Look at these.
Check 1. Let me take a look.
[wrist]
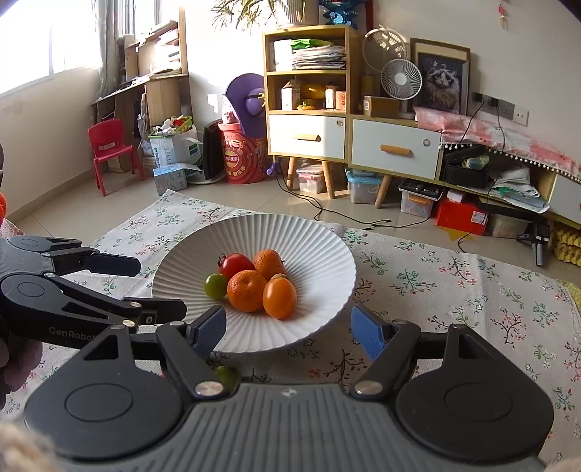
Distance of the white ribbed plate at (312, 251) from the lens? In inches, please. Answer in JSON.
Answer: {"estimate_in": 12.4}
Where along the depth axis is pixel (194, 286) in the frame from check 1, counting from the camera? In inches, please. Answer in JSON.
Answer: {"estimate_in": 11.2}
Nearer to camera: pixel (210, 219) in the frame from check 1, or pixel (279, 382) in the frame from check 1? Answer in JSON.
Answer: {"estimate": "pixel (279, 382) in the frame from check 1"}
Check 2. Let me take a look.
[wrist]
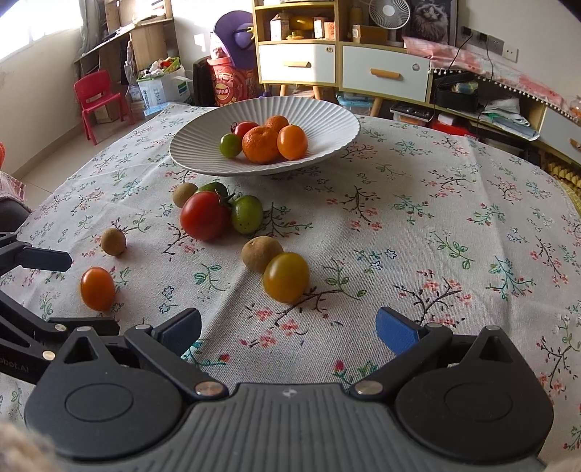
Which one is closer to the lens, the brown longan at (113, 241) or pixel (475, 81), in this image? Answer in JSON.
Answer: {"estimate": "brown longan at (113, 241)"}
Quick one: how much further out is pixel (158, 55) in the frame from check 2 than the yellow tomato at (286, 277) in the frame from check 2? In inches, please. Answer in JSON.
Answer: {"estimate_in": 47.4}
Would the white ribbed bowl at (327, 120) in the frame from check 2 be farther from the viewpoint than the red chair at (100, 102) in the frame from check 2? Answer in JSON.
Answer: {"estimate": false}
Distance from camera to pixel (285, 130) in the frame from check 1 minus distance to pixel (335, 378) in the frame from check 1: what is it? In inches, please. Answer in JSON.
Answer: {"estimate_in": 37.2}
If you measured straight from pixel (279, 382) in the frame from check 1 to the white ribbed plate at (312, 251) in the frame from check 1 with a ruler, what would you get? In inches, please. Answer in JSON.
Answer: {"estimate_in": 6.2}
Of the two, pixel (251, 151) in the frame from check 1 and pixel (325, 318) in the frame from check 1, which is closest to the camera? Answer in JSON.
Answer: {"estimate": "pixel (325, 318) in the frame from check 1"}
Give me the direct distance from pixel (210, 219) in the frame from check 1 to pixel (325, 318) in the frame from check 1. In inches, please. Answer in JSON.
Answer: {"estimate_in": 11.9}
